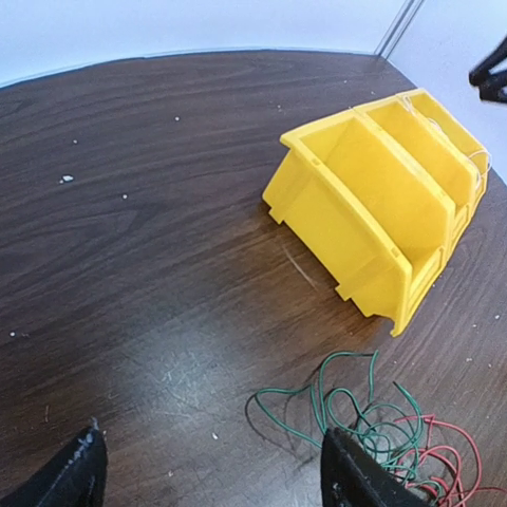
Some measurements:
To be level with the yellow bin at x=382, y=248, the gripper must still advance 153 millimetres.
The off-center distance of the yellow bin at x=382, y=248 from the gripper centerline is 119 millimetres right.
